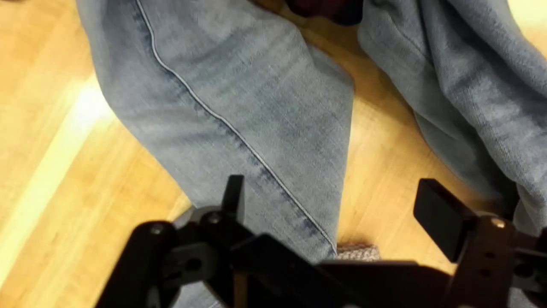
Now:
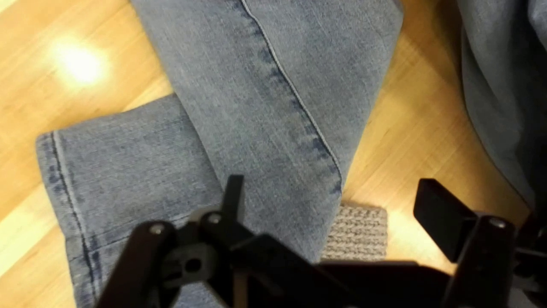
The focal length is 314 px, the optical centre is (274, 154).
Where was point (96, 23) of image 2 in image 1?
[126, 168]
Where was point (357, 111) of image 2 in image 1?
[332, 187]
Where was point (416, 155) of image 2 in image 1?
[393, 192]
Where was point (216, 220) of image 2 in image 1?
on the gripper
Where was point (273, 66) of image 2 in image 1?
[260, 166]
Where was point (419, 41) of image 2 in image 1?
[372, 98]
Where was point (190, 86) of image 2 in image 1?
[205, 200]
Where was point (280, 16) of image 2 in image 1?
[255, 124]
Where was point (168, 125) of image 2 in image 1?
hidden
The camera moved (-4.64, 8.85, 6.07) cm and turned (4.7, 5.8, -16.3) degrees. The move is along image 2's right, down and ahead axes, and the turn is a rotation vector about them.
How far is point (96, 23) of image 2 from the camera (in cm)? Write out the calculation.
In image 1: (126, 168)
Lens distortion: small
Without the rotation = (126, 168) rotated by (-4.7, -5.8, 16.3) degrees = (84, 146)
Parallax in y = 146 - 23 = 123 px
Pixels from centre = 146 - 154 = -8 px
Depth = (focal length * move down - pixels from centre * move ahead) / parallax = (314 * 8.85 - (-8) * 6.07) / 123 = (2778.9 - (-48.56)) / 123 = 2827.46 / 123 = 23.0 cm
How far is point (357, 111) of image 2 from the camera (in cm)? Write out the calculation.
In image 1: (332, 187)
Lens distortion: small
Without the rotation = (332, 187) rotated by (-4.7, -5.8, 16.3) degrees = (285, 223)
Parallax in y = 223 - 111 = 112 px
Pixels from centre = 223 - 154 = 69 px
Depth = (focal length * move down - pixels from centre * move ahead) / parallax = (314 * 8.85 - 69 * 6.07) / 112 = (2778.9 - 418.83) / 112 = 2360.07 / 112 = 21.1 cm
